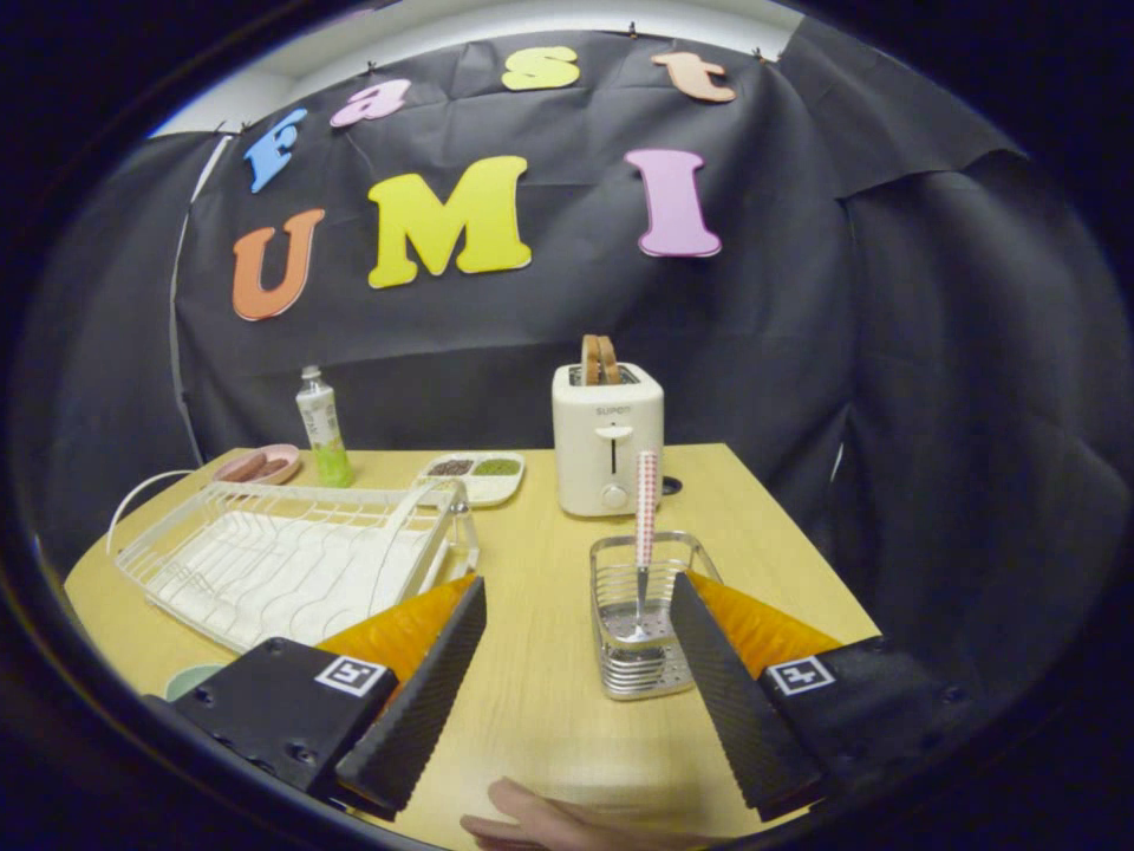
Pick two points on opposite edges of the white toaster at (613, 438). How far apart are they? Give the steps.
Physical size ≈ 12.9 cm
Opposite edges: (555, 441), (663, 436)
Size in pixels = √((663 − 555)² + (441 − 436)²) = 108 px
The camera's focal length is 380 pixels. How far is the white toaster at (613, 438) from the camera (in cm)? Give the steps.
Depth = focal length × physical size / size in pixels = 380 × 12.9 / 108 = 45.4 cm
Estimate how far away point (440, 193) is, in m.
0.60
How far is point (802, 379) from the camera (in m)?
0.76
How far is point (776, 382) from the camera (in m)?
0.76
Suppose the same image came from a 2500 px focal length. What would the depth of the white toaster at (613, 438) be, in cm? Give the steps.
Depth = focal length × physical size / size in pixels = 2500 × 12.9 / 108 = 298.6 cm
